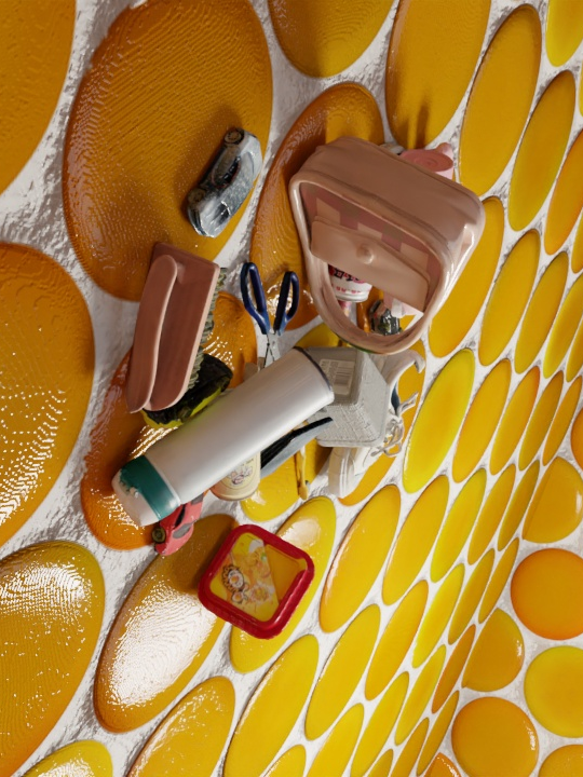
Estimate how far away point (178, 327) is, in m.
0.82
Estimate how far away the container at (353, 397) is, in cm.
119.3
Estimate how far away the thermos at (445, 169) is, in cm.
119.4
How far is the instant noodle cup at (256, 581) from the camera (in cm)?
119.8
